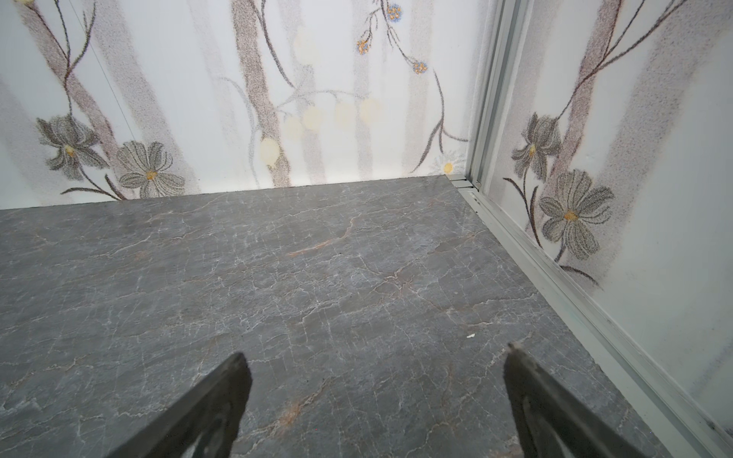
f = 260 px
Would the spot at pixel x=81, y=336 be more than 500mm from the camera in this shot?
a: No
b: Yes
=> a
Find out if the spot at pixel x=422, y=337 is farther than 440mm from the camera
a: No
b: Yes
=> a
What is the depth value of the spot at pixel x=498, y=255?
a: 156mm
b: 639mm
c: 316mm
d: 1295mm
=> c
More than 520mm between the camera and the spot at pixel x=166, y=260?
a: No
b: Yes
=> a
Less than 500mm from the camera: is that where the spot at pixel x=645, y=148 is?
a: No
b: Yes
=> b
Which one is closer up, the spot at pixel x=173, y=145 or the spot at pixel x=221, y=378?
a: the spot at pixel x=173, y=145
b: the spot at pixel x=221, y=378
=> b
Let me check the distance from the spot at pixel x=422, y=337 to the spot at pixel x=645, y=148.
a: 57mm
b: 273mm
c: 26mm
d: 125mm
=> b
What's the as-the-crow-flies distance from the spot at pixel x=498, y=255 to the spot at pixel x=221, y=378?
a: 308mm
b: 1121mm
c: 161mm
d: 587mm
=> a
